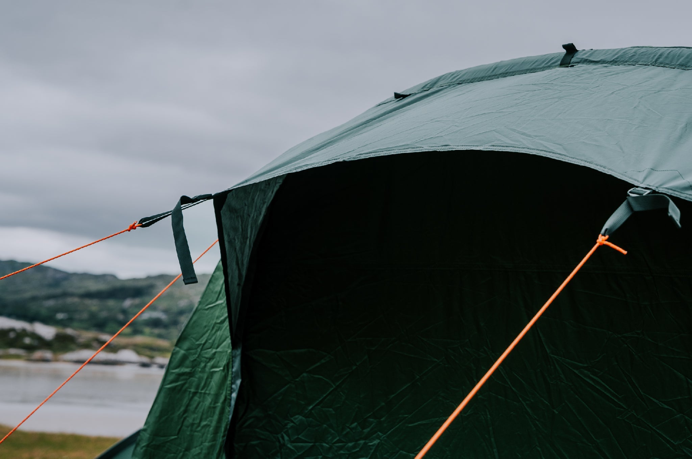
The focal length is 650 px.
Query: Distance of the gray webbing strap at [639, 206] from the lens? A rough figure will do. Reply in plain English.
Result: About 107 centimeters from the camera.
